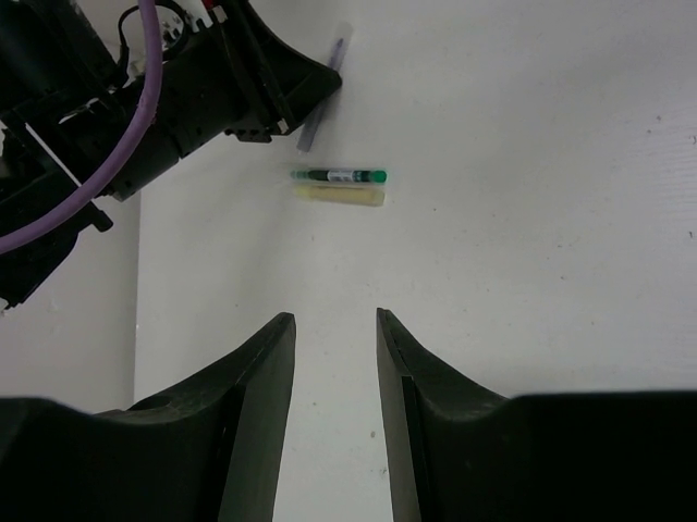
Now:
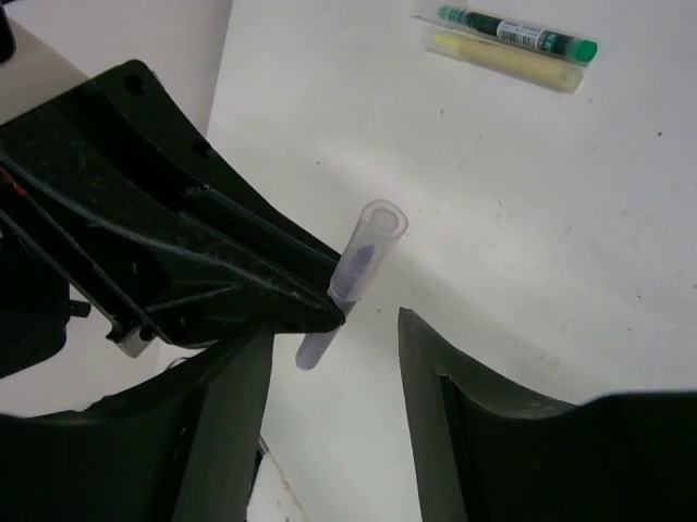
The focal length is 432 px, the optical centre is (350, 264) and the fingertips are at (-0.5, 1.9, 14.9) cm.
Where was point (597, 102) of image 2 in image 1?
[394, 207]
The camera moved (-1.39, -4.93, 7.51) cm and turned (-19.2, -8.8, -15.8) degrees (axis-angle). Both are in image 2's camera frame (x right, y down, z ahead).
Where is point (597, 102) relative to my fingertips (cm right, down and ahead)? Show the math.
In image 1: (394, 207)
Lens distortion: small
Corrected for the turn = (394, 207) rotated by (19.2, 8.8, 15.8) degrees = (509, 71)
Shift in x = 509 - 597 = -88 px
Pixels from centre = 509 - 350 = 159 px
Depth = (focal length * move right - pixels from centre * move ahead) / shift = (432 * (-1.39) - 159 * 7.51) / (-88) = (-600.48 - 1194.09) / (-88) = -1794.57 / (-88) = 20.4 cm
Right of the camera: about 11.9 cm
Down from the camera: about -7.7 cm
Offset = (right, down, depth) - fingertips = (11.9, -7.7, 20.4) - (-0.5, 1.9, 14.9) = (12.4, -9.6, 5.5) cm
Between the fingers? no
